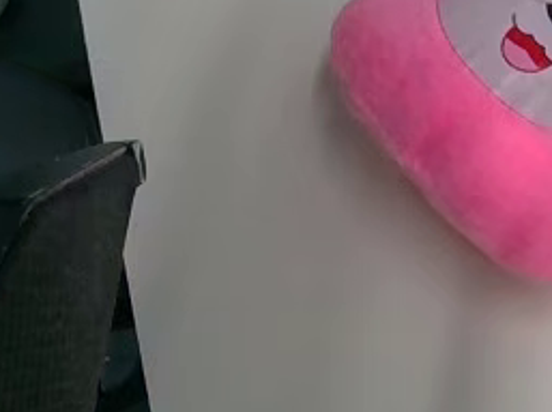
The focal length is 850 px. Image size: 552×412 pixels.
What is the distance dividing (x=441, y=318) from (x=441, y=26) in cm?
7.6

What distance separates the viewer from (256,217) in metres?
0.233

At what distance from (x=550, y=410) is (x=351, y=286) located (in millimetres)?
58

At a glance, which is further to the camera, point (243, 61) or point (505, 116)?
point (243, 61)

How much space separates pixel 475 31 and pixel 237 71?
0.086 metres

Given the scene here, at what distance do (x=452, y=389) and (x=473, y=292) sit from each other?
0.024 m

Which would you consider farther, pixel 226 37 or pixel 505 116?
pixel 226 37

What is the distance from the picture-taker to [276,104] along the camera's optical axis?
0.801 feet

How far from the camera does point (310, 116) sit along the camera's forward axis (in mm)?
241

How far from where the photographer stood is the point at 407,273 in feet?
0.728

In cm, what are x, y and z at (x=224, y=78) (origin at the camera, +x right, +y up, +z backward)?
(-1.5, 3.7, -24.9)

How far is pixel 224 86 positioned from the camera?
248 mm

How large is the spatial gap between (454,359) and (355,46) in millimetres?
82

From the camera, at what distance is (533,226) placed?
0.580 ft

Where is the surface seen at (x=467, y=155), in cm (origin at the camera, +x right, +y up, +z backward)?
(4.1, 1.1, -17.8)

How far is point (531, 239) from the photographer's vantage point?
0.179 m

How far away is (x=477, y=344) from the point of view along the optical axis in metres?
0.214

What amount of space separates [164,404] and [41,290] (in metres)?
0.143

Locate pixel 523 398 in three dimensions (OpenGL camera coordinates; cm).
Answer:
(6.1, -4.7, -21.0)

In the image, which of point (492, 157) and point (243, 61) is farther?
point (243, 61)

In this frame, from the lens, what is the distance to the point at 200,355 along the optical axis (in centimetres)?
22.1
